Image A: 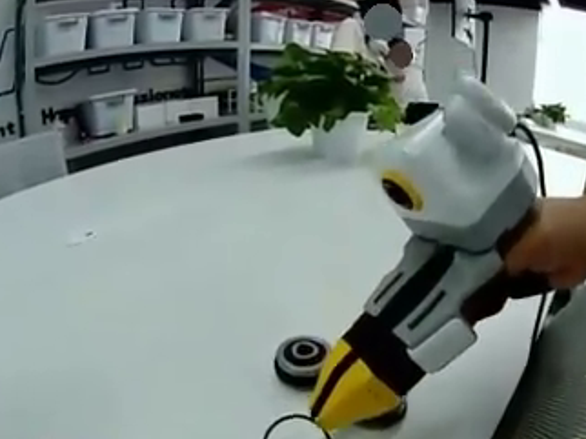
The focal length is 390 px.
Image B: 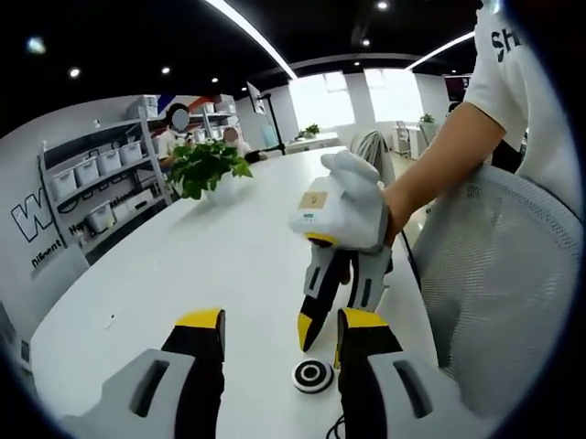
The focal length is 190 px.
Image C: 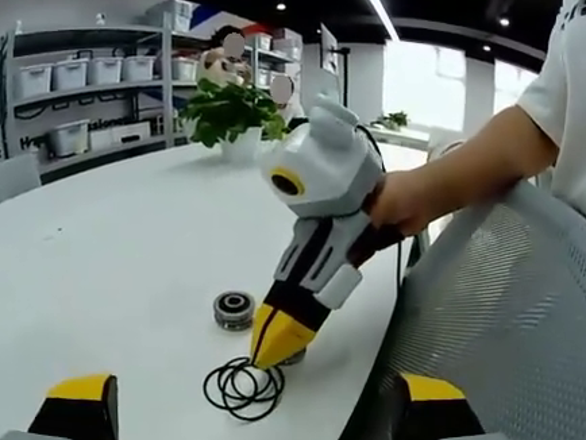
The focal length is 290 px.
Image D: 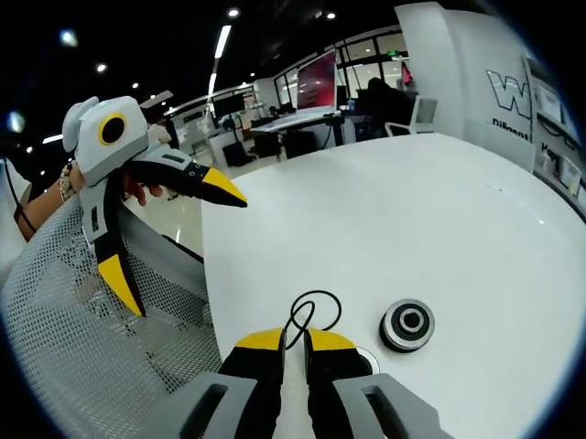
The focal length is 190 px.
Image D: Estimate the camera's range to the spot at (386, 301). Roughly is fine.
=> 15 cm
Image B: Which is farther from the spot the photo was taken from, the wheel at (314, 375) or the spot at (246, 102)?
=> the spot at (246, 102)
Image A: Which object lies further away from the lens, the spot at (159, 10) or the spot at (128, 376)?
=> the spot at (159, 10)
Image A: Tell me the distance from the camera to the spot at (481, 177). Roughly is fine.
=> 17 cm
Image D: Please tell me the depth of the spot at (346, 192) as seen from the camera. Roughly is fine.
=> 32 cm
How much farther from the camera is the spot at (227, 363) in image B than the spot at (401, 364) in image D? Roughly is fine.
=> 8 cm
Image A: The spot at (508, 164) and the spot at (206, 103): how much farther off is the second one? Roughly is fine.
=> 248 cm
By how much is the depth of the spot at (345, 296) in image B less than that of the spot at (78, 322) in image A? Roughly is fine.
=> 8 cm
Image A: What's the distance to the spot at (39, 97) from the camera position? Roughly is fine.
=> 210 cm
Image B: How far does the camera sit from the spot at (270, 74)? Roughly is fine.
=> 396 cm
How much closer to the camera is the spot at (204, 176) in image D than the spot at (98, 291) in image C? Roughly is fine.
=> 13 cm
